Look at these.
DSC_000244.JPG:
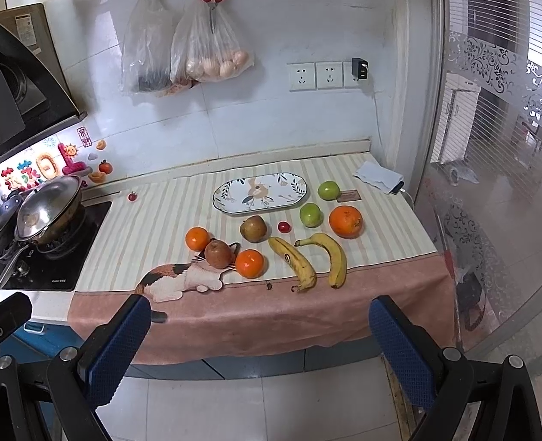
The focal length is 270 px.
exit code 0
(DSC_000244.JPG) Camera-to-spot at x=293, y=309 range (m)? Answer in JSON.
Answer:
{"result_m": 0.526}
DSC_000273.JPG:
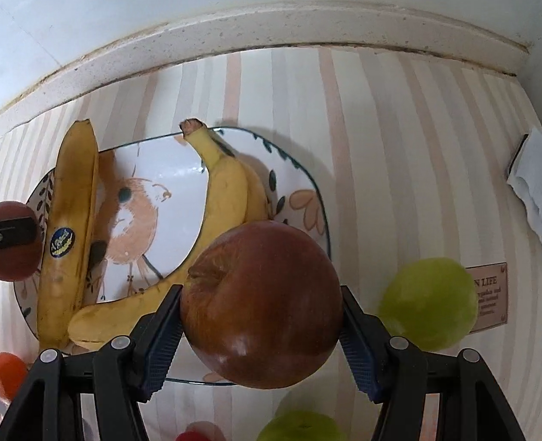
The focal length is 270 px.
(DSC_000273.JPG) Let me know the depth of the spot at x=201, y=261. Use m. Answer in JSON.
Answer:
{"result_m": 0.097}
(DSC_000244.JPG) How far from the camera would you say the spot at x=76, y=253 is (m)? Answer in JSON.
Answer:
{"result_m": 0.693}
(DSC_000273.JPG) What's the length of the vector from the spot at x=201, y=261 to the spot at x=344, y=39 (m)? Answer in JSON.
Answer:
{"result_m": 0.231}
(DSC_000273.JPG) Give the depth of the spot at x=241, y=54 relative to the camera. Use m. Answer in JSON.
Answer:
{"result_m": 0.211}
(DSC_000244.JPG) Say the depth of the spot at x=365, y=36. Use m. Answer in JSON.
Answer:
{"result_m": 0.638}
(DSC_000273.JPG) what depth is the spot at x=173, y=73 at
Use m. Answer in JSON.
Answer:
{"result_m": 0.216}
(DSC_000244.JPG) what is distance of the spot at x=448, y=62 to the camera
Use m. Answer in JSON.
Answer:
{"result_m": 0.518}
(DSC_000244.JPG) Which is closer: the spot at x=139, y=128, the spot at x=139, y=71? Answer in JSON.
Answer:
{"result": "spot at x=139, y=71"}
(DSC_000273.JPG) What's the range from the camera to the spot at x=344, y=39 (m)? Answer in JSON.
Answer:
{"result_m": 0.201}
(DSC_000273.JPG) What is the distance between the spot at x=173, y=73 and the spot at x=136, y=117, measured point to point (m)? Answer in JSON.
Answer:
{"result_m": 0.056}
